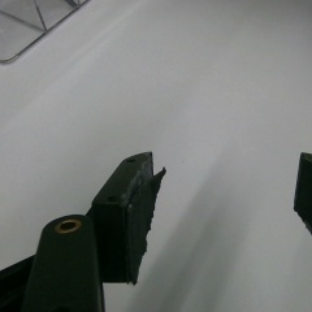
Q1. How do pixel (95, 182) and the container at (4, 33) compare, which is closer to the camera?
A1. pixel (95, 182)

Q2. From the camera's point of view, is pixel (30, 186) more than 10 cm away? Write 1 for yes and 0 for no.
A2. 1

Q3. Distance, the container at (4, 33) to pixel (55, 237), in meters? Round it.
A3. 0.22

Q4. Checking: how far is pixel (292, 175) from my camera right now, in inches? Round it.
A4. 7

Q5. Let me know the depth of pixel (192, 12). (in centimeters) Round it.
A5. 26

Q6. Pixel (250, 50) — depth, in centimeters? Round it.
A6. 23

